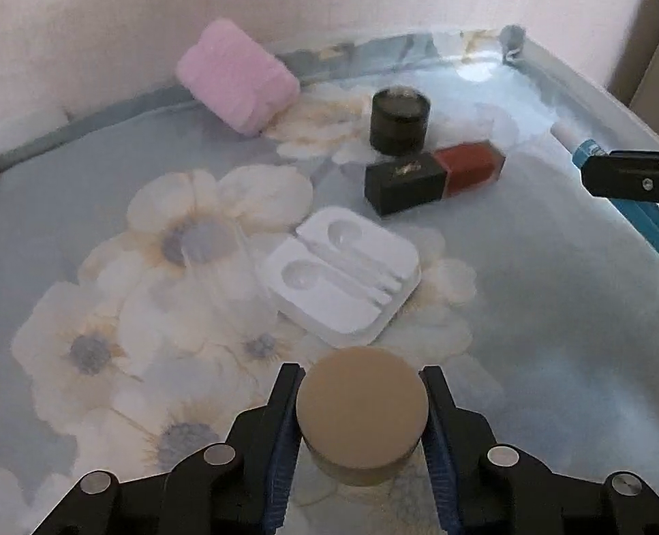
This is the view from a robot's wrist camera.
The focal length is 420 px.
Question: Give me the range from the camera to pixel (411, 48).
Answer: 11.7 in

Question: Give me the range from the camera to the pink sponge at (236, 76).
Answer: 9.4 in

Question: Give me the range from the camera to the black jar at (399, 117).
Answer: 9.3 in

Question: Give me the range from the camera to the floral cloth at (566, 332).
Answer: 7.1 in

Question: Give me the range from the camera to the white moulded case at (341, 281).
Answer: 7.4 in

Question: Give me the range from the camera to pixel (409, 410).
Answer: 3.8 in

